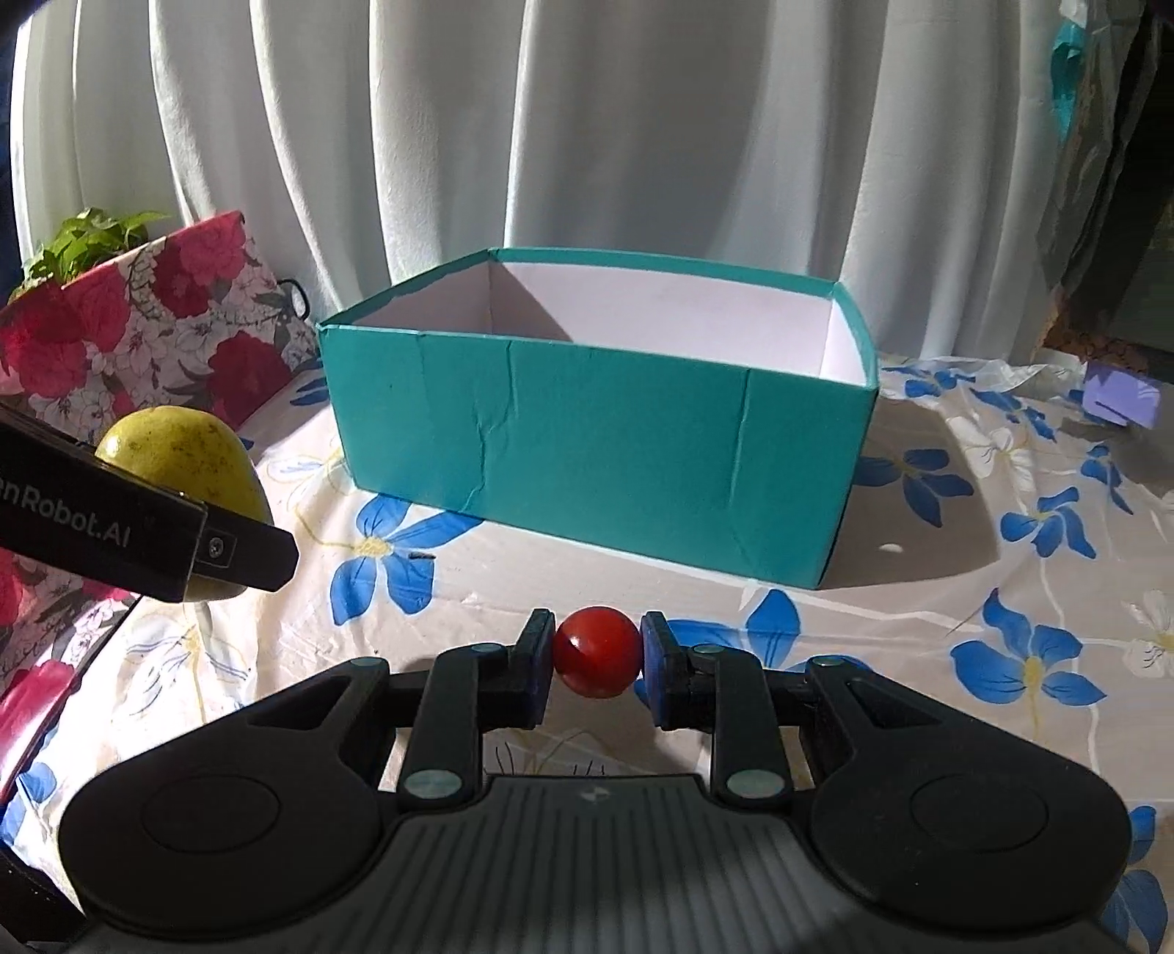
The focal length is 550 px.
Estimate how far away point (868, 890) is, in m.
0.036
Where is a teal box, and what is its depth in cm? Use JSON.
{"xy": [654, 405], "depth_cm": 22.7}
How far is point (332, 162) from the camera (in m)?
0.465
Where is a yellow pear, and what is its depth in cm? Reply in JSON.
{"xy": [177, 448], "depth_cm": 12.1}
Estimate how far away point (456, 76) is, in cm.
39.4
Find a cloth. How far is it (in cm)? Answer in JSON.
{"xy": [1000, 571], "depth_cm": 25.8}
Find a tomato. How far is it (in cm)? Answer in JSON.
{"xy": [596, 641], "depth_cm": 12.7}
